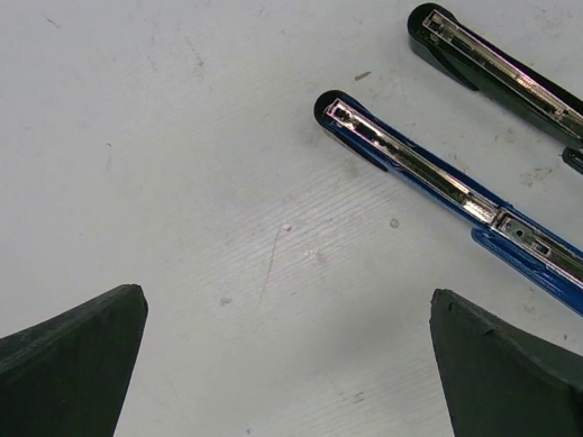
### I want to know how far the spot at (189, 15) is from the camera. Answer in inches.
Approximately 15.2 in.

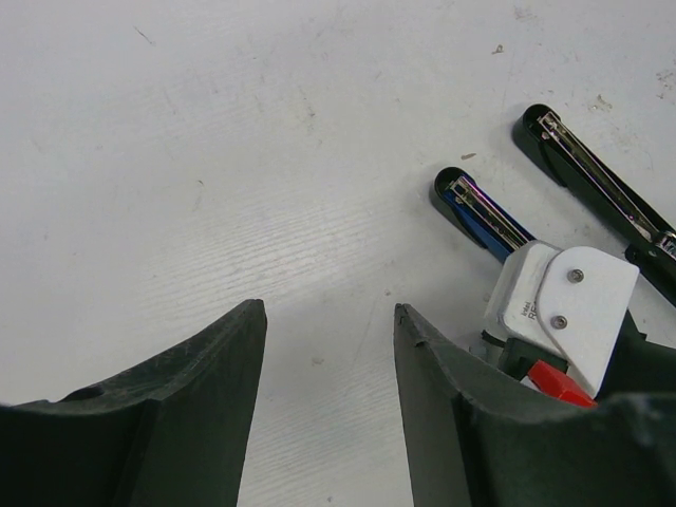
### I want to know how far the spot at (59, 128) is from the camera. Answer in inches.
Approximately 12.8 in.

